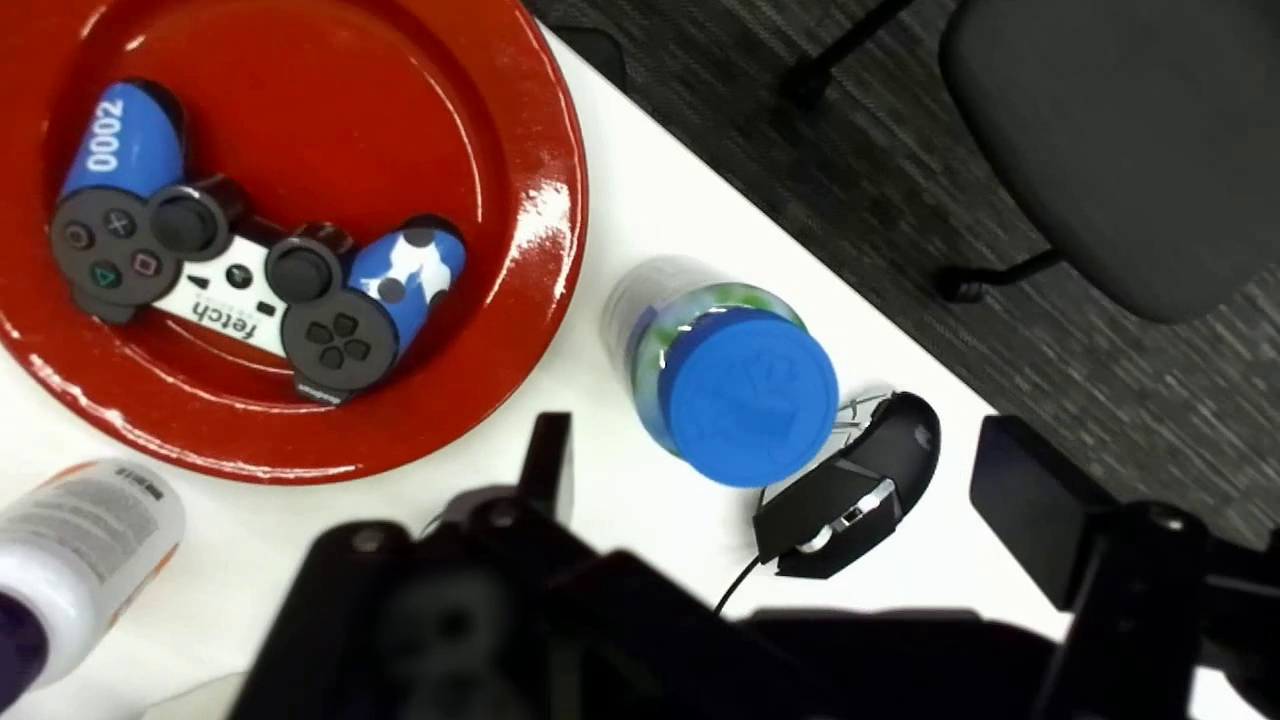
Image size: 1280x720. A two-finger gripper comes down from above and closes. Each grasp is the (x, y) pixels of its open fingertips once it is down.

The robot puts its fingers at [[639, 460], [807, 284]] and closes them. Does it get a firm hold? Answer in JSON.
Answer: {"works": true}

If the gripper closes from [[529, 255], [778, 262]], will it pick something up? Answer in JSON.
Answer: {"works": false, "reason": "slips"}

